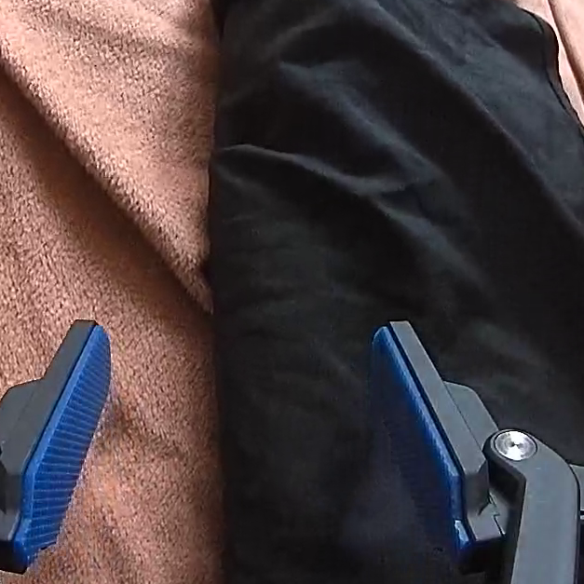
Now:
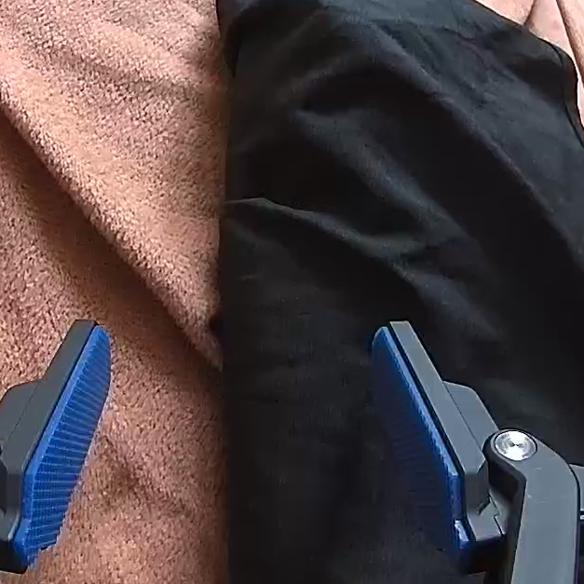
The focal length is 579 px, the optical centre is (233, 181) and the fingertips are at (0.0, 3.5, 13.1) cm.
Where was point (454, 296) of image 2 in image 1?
[436, 238]
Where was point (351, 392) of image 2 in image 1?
[339, 327]
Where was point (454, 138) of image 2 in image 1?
[432, 89]
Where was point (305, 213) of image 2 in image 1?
[289, 156]
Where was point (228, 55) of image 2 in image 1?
[216, 18]
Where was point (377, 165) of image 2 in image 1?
[357, 110]
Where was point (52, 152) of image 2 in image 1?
[49, 103]
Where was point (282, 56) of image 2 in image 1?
[267, 13]
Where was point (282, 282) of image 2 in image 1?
[268, 222]
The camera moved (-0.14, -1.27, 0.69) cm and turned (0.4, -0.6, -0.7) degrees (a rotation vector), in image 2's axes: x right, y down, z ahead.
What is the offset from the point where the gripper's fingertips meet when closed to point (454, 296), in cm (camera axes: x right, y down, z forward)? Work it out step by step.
In image 1: (436, 238)
Lens distortion: too large to triangulate
Estimated depth ≈ 14.1 cm
Right of the camera ≈ 5.8 cm
Down from the camera ≈ 3.0 cm
Offset = (right, down, depth) - fingertips = (5.8, 3.0, 14.1) - (0.0, 3.5, 13.1) = (5.8, -0.5, 1.0) cm
Between the fingers? no
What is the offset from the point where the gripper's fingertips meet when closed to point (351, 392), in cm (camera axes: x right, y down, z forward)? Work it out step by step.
In image 1: (339, 327)
Lens distortion: too large to triangulate
Estimated depth ≈ 12.5 cm
Right of the camera ≈ 2.7 cm
Down from the camera ≈ 4.9 cm
Offset = (right, down, depth) - fingertips = (2.7, 4.9, 12.5) - (0.0, 3.5, 13.1) = (2.7, 1.4, -0.6) cm
Between the fingers? maybe
